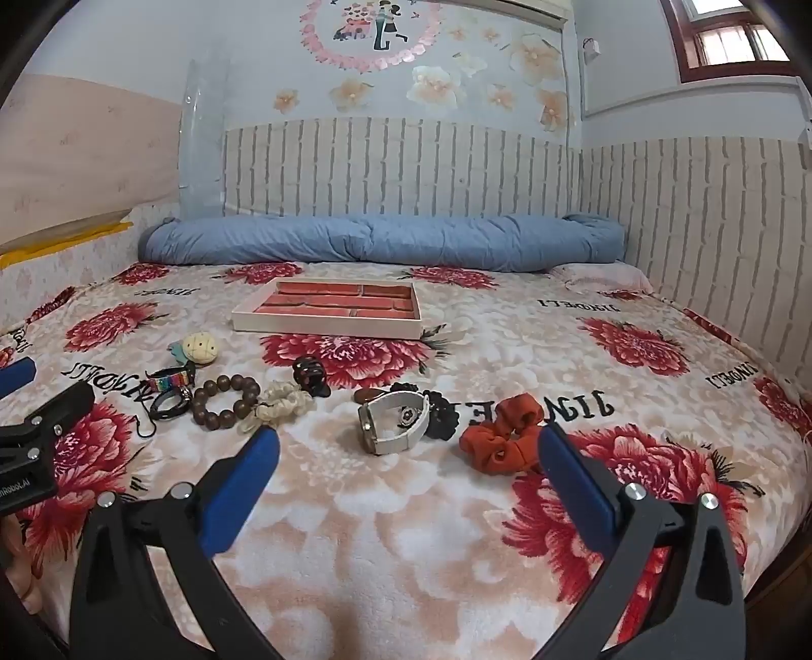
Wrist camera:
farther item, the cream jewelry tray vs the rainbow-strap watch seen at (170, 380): the cream jewelry tray
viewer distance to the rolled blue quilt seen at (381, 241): 102 cm
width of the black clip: 4 cm
